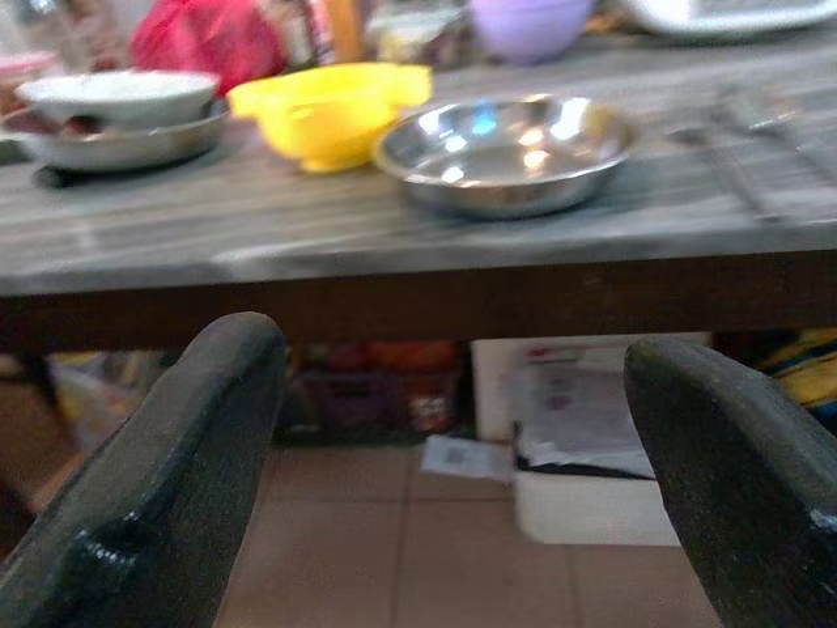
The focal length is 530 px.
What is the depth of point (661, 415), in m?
0.09
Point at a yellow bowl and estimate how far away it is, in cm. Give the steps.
Position in the image: (323, 117)
Endpoints: (261, 132), (427, 99)
Size in pixels = √((427 − 261)² + (132 − 99)²) = 169 px
Actual size ≈ 11.3 cm
Distance = focal length × actual size / size in pixels = 530 × 11.3 / 169 = 35.4 cm
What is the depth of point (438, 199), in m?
0.30
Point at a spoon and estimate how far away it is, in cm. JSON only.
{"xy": [748, 110], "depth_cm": 35.6}
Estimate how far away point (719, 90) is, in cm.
45.0
